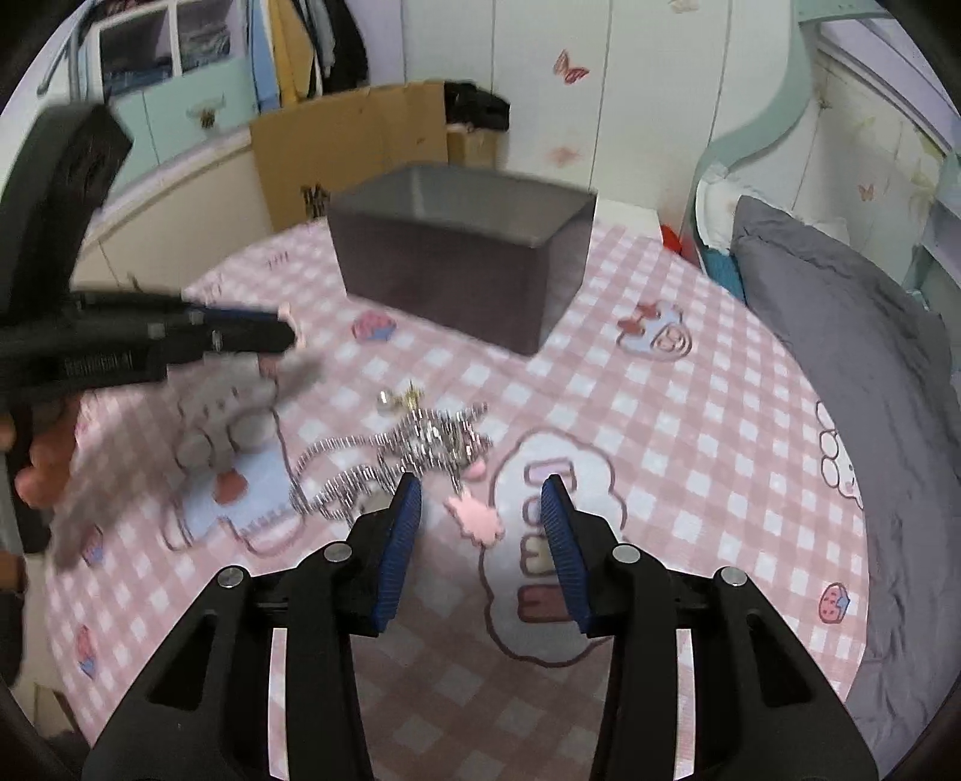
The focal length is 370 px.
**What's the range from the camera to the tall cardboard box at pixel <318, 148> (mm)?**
669 mm

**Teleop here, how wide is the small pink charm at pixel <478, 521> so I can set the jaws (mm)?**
15 mm

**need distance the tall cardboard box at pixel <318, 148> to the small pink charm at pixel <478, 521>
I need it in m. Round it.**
0.89 m

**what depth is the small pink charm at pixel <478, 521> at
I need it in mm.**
138 mm

